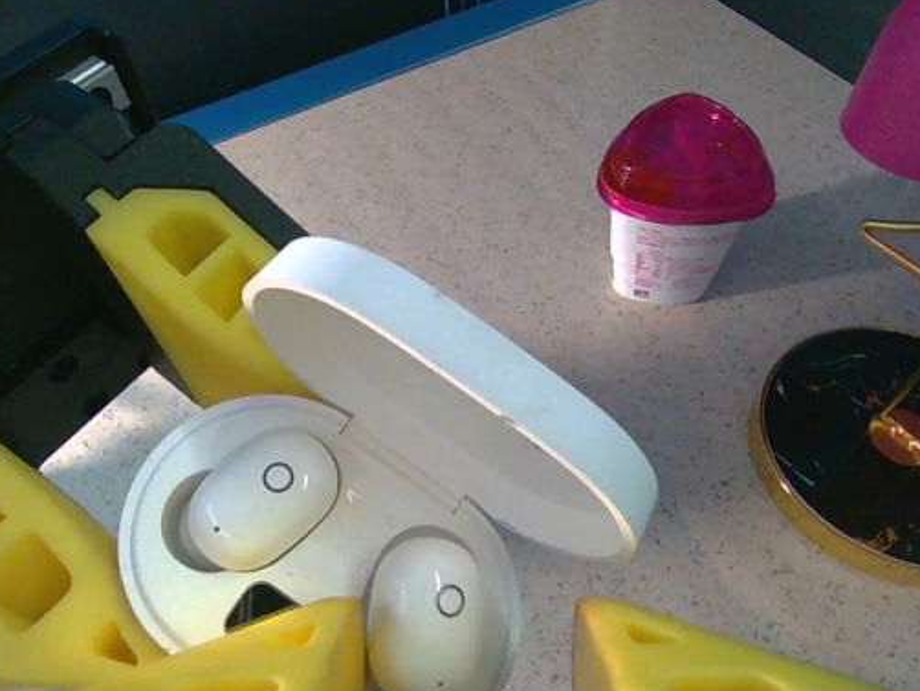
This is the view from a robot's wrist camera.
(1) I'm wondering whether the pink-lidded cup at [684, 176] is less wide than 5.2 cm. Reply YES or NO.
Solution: NO
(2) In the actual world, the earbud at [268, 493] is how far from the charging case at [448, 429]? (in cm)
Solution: Around 2.5 cm.
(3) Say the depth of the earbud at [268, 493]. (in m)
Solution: Depth: 0.095 m.
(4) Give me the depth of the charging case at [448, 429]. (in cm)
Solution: The charging case at [448, 429] sits about 9.4 cm away.
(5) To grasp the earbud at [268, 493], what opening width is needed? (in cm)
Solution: I'd say 1.5 cm.
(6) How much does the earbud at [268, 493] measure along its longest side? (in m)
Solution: I'd guess 0.021 m.
